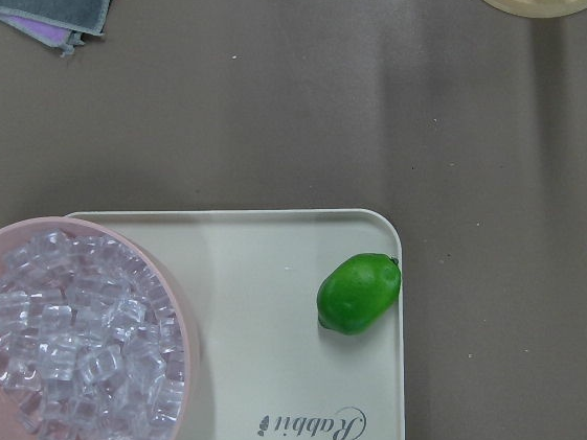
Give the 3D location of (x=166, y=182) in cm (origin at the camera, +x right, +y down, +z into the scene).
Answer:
(-11.1, -3.3, 42.8)

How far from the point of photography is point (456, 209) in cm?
38.4

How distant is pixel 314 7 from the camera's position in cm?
41.4

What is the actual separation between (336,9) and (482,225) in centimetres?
21.9

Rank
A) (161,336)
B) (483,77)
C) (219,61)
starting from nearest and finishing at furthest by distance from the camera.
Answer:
(161,336) → (483,77) → (219,61)

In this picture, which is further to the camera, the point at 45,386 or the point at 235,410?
the point at 235,410

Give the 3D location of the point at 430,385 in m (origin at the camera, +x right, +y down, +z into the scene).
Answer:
(0.108, 0.130, 0.380)

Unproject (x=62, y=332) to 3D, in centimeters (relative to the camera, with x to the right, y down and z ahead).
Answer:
(-17.2, 8.4, 36.9)

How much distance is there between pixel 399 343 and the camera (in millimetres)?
382

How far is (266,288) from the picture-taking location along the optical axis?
406mm

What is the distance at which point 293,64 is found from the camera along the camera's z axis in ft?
1.360

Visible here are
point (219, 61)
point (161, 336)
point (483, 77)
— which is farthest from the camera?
point (219, 61)

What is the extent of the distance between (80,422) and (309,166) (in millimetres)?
262

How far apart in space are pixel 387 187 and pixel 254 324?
0.519 feet

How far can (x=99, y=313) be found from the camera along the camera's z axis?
1.195 ft

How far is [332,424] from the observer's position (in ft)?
1.281

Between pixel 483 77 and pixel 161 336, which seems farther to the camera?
pixel 483 77

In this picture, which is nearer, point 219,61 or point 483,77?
point 483,77

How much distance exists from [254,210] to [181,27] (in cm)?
17.9

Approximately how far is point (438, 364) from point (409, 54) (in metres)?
0.253

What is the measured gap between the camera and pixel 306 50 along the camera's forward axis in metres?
0.413

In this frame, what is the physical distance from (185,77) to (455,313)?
0.999ft

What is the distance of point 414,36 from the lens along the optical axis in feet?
1.306
